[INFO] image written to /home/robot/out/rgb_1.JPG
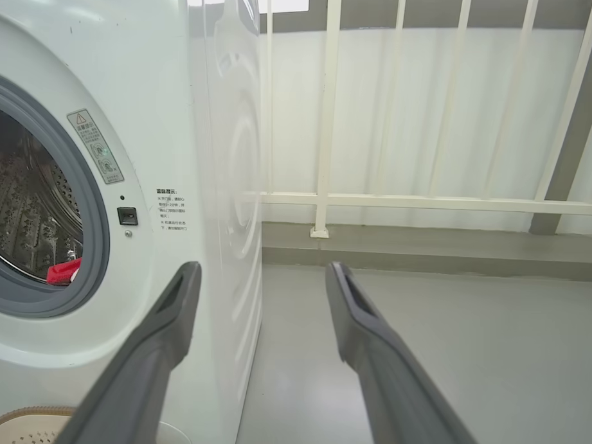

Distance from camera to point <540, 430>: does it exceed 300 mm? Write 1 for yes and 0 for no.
1
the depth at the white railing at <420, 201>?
It's about 1320 mm away.
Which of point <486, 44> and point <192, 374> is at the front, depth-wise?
It looks like point <192, 374> is nearer.
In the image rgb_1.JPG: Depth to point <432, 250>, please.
That's 1262 mm.
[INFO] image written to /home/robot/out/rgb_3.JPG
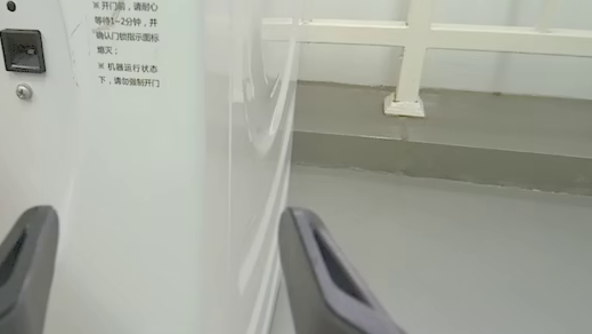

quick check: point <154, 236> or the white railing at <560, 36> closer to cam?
Point <154, 236>.
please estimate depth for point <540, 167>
It's roughly 1140 mm from the lens.
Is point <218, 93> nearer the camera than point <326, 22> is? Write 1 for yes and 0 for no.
1
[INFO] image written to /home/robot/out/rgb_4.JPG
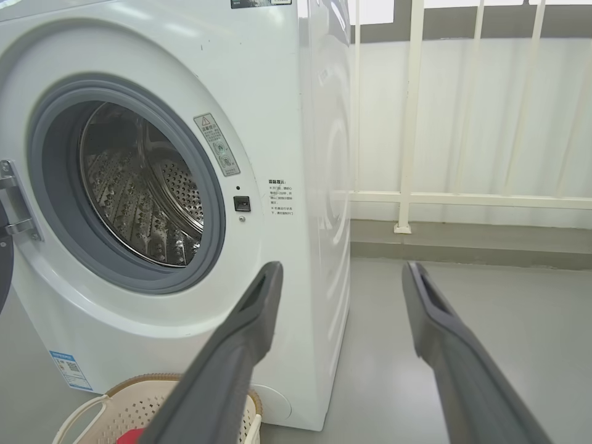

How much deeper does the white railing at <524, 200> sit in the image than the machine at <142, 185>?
The gap is 268 mm.
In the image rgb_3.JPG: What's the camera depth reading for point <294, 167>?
Point <294, 167> sits about 1193 mm away.
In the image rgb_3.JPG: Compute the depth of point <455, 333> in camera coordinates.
Roughly 815 mm from the viewpoint.
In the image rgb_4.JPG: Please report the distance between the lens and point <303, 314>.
I'd say 460 mm.
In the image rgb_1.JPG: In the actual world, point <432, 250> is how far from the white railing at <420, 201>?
Just about 201 mm.
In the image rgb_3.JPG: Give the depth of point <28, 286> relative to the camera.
The camera is 79 mm from point <28, 286>.
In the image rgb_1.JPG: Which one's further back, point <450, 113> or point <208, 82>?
That would be point <450, 113>.
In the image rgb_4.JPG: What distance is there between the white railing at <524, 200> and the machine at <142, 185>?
About 1390 mm apart.
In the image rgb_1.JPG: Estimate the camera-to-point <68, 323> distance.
That's 418 mm.
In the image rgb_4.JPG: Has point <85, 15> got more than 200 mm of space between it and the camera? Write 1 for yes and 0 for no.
1
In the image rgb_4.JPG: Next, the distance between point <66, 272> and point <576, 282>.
Looks like 1515 mm.
